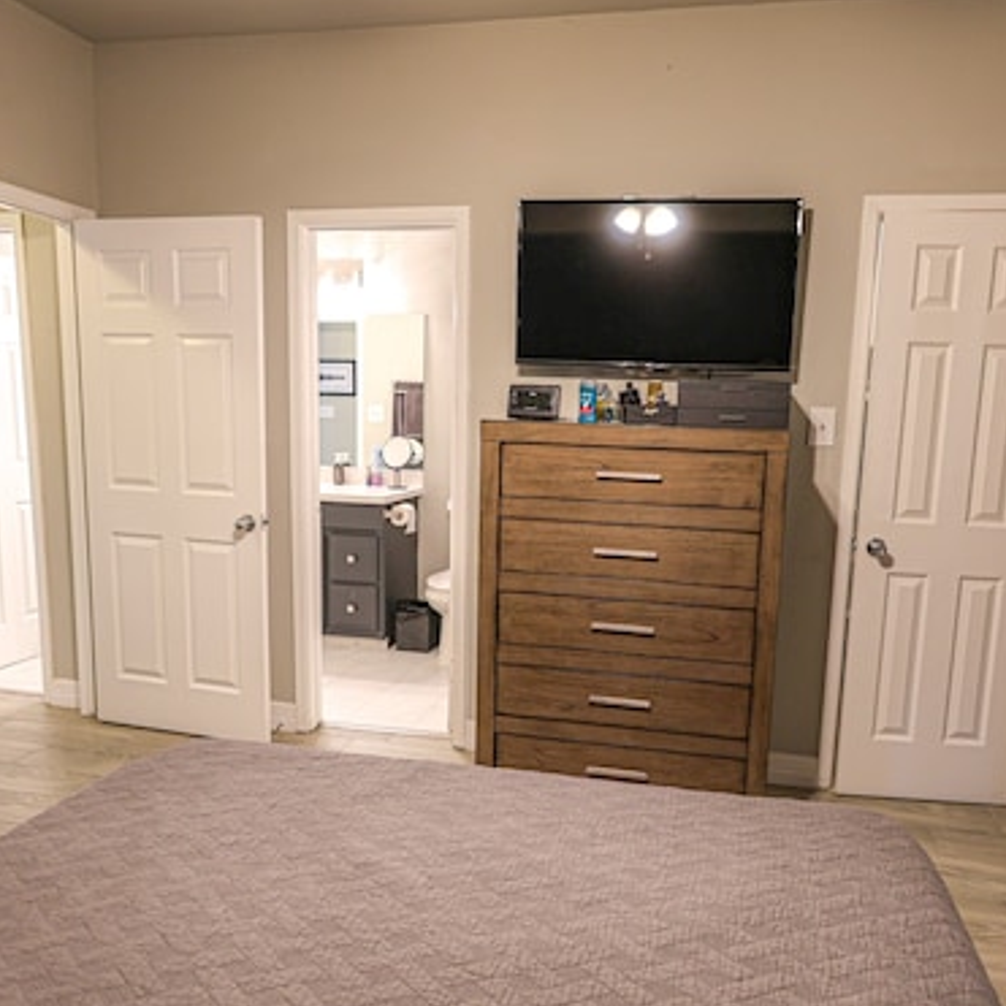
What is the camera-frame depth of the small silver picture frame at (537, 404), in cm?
307.4
